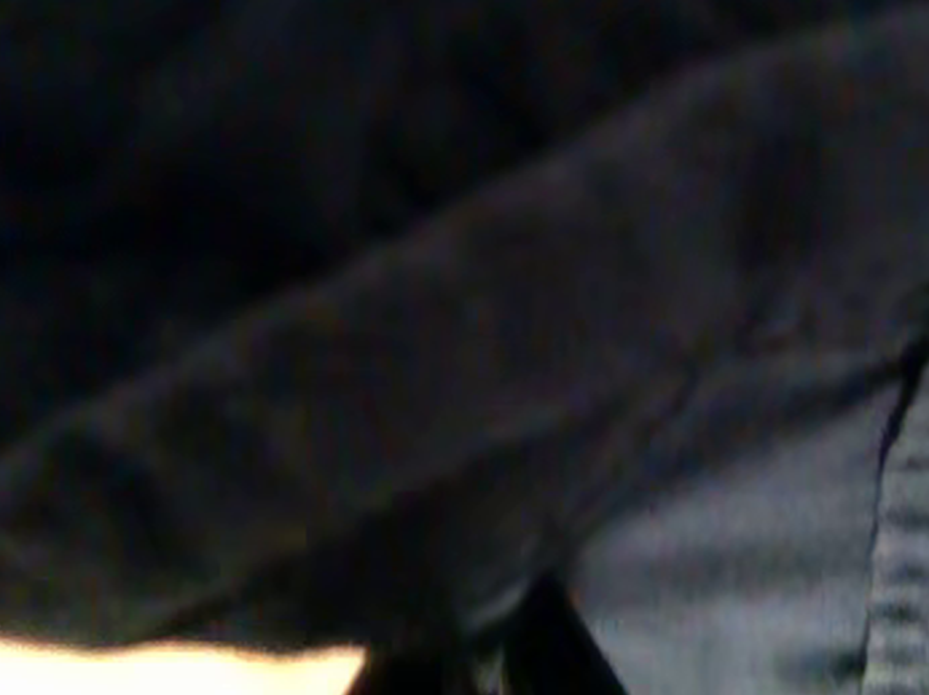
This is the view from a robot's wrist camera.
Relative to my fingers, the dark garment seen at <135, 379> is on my left.
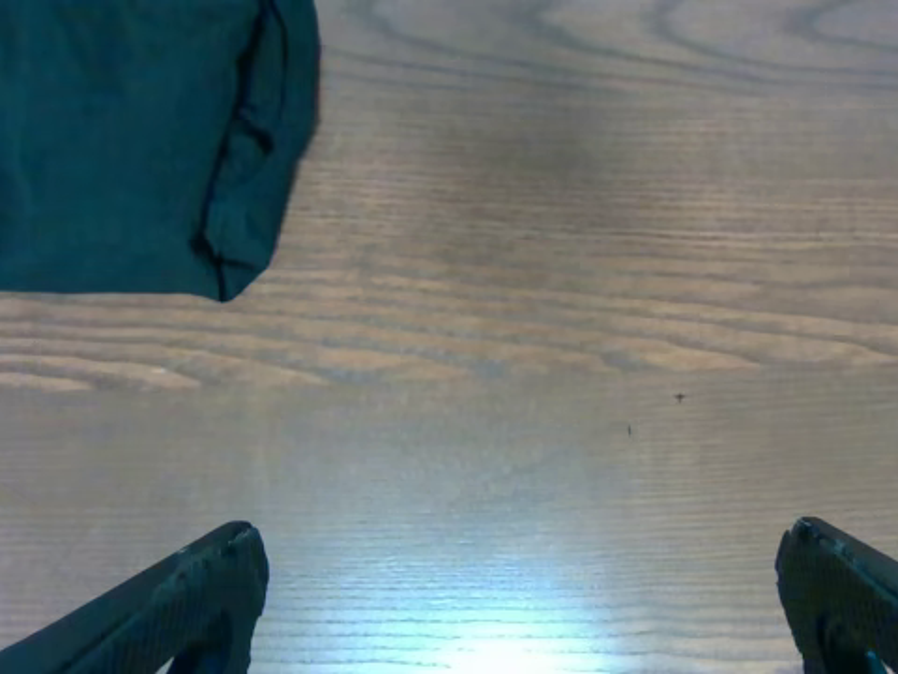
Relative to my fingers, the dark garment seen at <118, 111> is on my left.
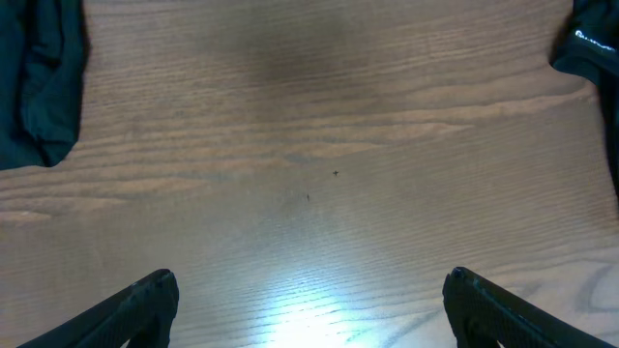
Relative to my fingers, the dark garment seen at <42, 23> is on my left.
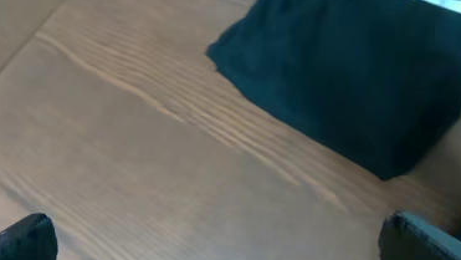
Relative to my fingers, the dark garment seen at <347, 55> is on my right.
